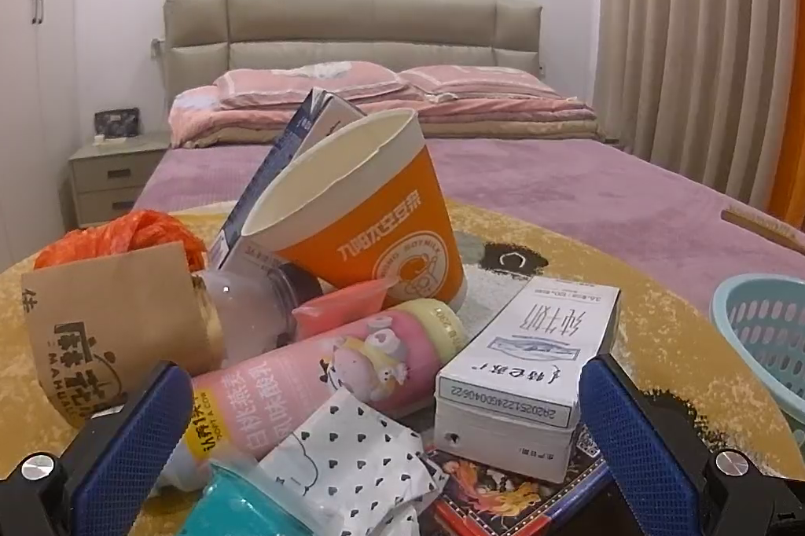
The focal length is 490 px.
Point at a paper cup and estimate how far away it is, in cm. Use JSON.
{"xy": [358, 210], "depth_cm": 22.4}
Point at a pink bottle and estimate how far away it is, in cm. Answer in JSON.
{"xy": [388, 359], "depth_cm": 19.9}
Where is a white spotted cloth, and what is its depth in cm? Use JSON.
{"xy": [362, 469], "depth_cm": 16.6}
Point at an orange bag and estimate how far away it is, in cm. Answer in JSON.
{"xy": [144, 228], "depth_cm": 27.9}
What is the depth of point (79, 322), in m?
0.164
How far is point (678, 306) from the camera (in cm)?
30.6
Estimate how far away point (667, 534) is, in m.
0.059
